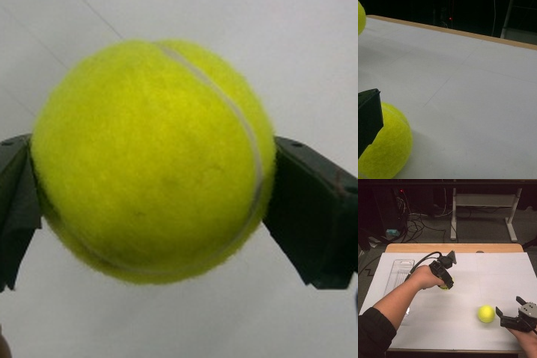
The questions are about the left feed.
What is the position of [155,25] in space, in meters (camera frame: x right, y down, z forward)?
(-0.013, -0.081, 0.171)

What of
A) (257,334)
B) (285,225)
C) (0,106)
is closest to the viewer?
(285,225)

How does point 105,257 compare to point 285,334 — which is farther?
point 285,334

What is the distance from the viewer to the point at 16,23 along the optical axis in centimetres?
15.5

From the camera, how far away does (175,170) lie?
0.08 metres

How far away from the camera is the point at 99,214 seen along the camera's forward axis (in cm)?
7.7

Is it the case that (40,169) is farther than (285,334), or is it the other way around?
(285,334)

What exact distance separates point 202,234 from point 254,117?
33mm

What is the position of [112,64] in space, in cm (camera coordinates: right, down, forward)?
(-1.7, -3.0, 8.3)

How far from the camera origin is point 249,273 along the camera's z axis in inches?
8.39

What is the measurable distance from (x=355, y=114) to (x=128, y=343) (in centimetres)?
19.5

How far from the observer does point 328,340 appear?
23.5 centimetres

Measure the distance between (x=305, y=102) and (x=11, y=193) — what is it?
17.2 centimetres

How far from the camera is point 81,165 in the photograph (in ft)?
0.26

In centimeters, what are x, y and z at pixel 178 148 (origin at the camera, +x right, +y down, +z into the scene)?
(0.0, -0.7, 7.6)

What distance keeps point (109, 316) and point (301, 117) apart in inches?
6.44

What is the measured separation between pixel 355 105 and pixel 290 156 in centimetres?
13.6

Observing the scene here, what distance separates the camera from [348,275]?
0.09 meters

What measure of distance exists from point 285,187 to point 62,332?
0.17 m

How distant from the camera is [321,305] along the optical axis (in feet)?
0.75

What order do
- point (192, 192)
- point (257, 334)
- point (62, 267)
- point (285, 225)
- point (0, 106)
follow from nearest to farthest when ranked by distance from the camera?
point (192, 192), point (285, 225), point (0, 106), point (62, 267), point (257, 334)

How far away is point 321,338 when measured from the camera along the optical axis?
0.767ft
